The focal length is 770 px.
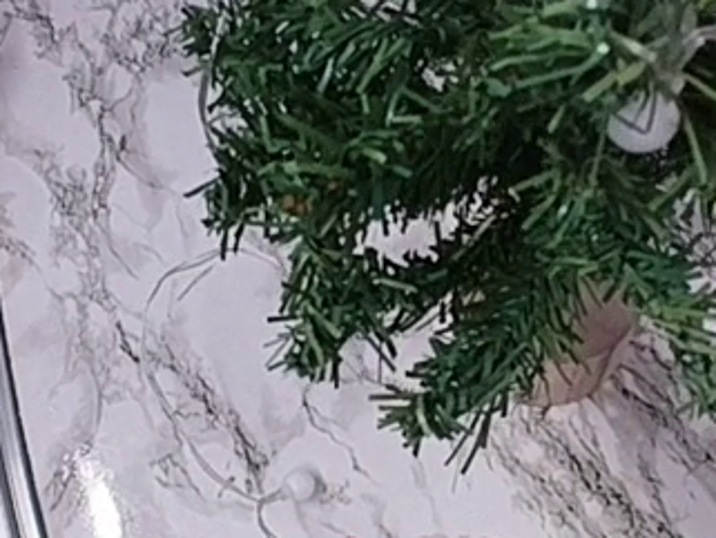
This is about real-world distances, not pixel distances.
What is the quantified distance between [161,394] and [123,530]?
77 mm

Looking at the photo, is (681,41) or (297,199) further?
(297,199)

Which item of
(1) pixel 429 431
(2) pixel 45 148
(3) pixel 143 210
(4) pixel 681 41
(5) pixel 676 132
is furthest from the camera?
(2) pixel 45 148

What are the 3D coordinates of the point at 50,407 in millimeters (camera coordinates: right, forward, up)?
(-170, 400, -79)

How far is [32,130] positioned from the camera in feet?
1.724

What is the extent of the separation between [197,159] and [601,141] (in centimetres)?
37.9

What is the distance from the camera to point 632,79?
0.386ft

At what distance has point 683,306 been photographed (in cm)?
16.2

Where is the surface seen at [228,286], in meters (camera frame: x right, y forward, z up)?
(-0.073, 0.433, -0.010)

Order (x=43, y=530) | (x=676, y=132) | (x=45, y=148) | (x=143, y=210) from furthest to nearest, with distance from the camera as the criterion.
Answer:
(x=45, y=148)
(x=143, y=210)
(x=43, y=530)
(x=676, y=132)

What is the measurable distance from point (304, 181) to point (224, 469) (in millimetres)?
250

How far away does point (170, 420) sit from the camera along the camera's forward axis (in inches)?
15.36

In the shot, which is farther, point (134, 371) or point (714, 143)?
point (134, 371)

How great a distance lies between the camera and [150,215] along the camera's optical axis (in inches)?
18.44

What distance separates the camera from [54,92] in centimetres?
54.6

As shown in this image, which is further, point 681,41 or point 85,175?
point 85,175

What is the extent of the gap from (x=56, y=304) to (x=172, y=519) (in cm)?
15.6

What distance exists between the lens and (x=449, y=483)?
14.08 inches

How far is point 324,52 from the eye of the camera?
0.220 m

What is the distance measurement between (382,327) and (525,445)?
0.196 metres

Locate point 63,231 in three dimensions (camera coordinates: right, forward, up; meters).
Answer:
(-0.189, 0.470, 0.022)

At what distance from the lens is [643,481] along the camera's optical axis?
1.132 feet

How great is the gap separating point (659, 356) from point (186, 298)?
0.856 ft
